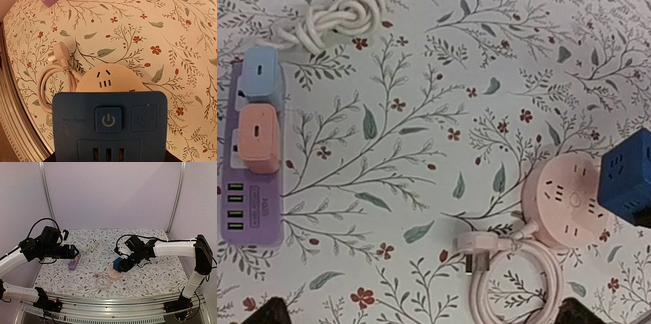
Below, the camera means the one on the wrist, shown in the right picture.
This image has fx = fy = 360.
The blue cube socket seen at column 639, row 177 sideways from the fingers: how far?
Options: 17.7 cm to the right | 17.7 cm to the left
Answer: 17.7 cm to the right
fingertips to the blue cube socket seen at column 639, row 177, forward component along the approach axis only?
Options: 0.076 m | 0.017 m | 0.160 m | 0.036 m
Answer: 0.160 m
